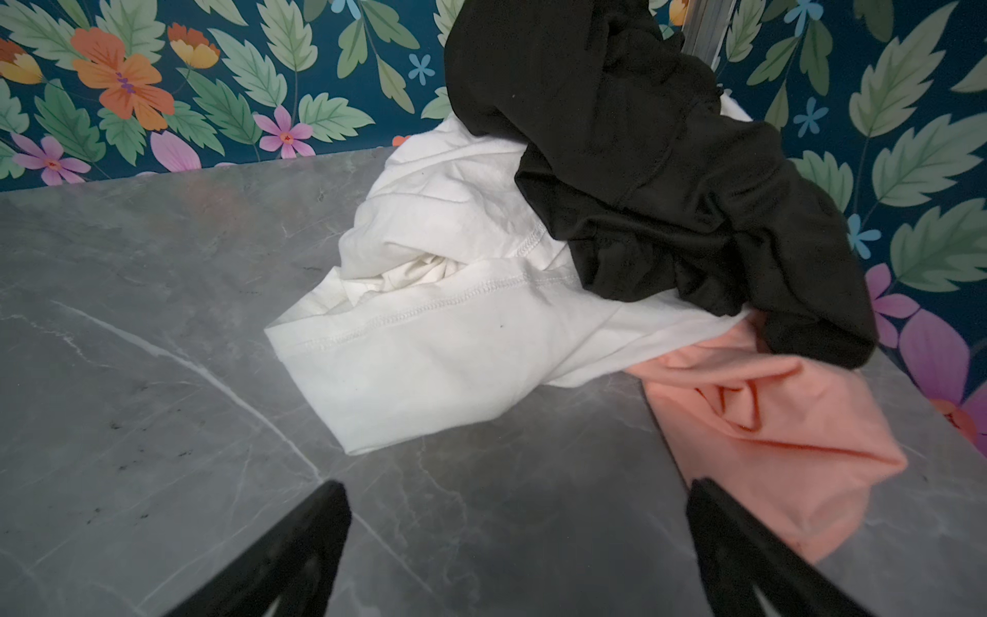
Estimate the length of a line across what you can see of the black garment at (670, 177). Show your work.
True span ≈ 11.6 cm
Endpoints: (573, 254), (740, 122)
Span in pixels = √((740 - 573)² + (254 - 122)²) = 213 px
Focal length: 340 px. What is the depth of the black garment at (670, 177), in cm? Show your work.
Distance = focal length · true span / span in pixels = 340 · 11.6 / 213 = 18.5 cm
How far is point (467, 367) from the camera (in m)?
0.167
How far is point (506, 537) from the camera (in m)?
0.153
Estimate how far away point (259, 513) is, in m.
0.162
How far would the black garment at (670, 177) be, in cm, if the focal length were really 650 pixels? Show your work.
Distance = focal length · true span / span in pixels = 650 · 11.6 / 213 = 35.4 cm
